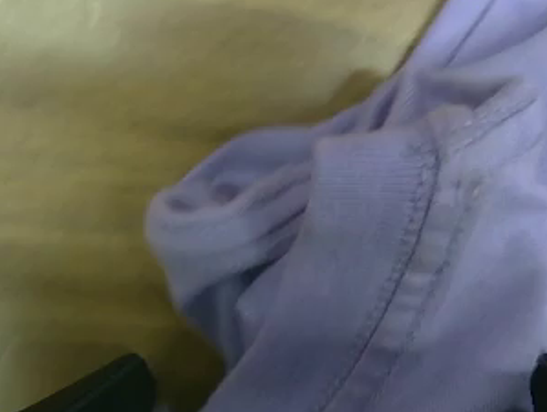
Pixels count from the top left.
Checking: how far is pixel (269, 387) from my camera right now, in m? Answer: The camera is separated from pixel (269, 387) by 0.124 metres.
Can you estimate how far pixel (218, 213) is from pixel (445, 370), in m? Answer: The distance separating pixel (445, 370) and pixel (218, 213) is roughly 0.050 metres.
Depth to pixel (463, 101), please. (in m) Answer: Pixel (463, 101) has a depth from the camera of 0.134 metres.
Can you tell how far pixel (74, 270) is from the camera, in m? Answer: Pixel (74, 270) has a depth from the camera of 0.150 metres.
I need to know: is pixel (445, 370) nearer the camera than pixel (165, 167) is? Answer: Yes
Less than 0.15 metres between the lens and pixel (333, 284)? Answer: Yes
